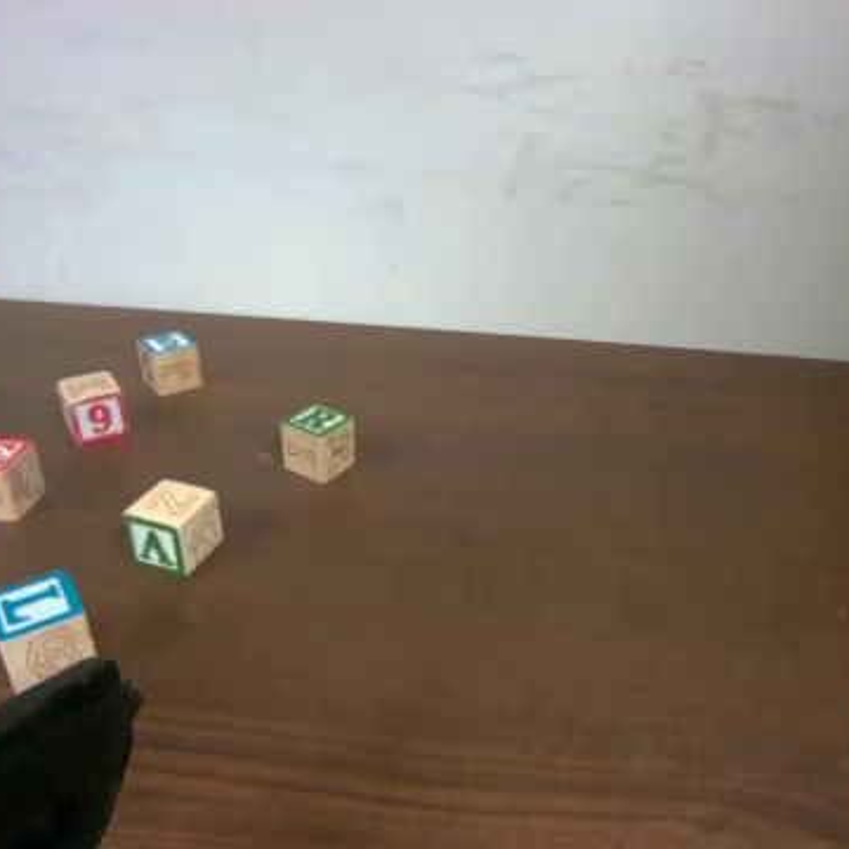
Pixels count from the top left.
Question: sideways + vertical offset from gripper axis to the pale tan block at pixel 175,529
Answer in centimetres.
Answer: left: 14.3, down: 11.4

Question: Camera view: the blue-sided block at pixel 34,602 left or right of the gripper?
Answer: left

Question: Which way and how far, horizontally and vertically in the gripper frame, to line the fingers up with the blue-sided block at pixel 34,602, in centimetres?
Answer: left: 17.8, down: 11.4

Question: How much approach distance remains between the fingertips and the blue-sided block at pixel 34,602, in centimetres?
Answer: 16.5

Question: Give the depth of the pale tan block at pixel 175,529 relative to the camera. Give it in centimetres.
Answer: 34.2

